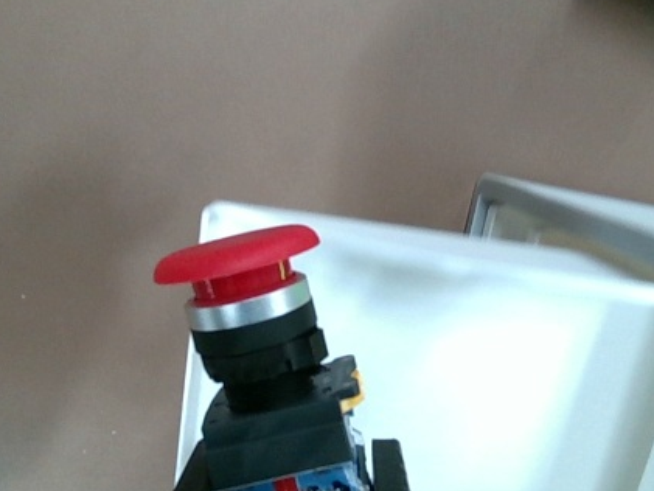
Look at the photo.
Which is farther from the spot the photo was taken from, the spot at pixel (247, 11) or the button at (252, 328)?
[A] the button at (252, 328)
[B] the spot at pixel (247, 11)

[B] the spot at pixel (247, 11)

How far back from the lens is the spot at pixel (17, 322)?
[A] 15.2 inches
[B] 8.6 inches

[A] 15.2 inches

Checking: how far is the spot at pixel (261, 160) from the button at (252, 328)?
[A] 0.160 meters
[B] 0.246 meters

[B] 0.246 meters

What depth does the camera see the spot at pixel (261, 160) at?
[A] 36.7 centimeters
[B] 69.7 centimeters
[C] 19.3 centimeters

[A] 36.7 centimeters

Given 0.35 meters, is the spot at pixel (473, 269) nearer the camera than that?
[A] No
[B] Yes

[B] Yes

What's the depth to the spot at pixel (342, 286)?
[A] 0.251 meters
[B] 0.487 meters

[A] 0.251 meters

